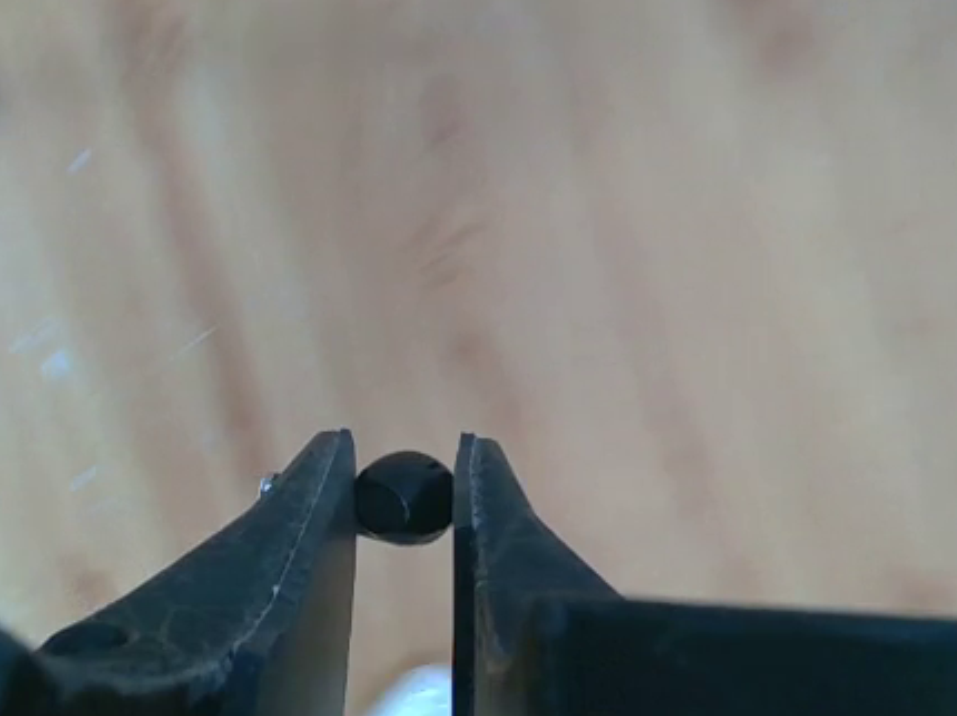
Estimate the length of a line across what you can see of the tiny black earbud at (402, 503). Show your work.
True span ≈ 1.4 cm
Endpoints: (402, 452), (402, 545)
Apparent span = 545 - 452 = 93 px
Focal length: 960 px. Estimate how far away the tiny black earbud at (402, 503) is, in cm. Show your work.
Depth = focal length · true span / apparent span = 960 · 1.4 / 93 = 14.5 cm
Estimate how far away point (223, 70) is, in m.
0.349
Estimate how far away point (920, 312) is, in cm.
46.6
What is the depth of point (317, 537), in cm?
10.1
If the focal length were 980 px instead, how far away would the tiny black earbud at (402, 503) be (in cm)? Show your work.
Depth = focal length · true span / apparent span = 980 · 1.4 / 93 = 14.8 cm
